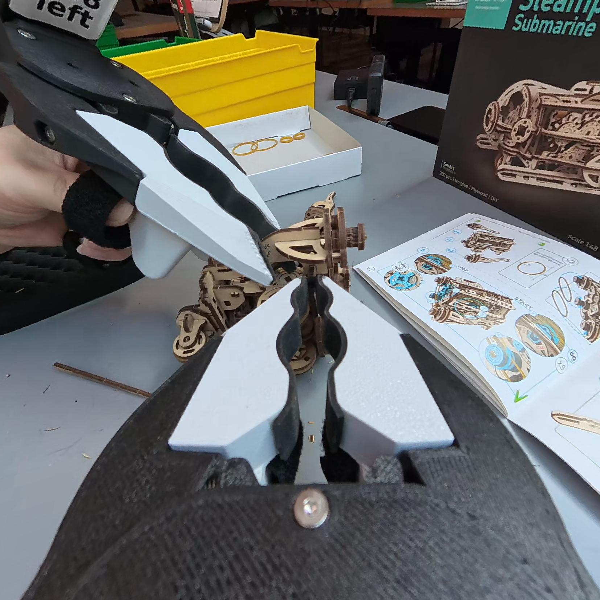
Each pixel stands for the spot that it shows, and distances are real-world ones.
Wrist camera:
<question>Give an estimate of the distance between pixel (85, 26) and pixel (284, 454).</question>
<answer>221 mm</answer>
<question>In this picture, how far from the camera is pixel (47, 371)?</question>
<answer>224 mm</answer>
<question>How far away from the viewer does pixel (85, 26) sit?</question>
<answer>156 mm</answer>
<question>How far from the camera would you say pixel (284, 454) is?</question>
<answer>77 mm</answer>
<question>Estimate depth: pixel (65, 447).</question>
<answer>184 mm</answer>
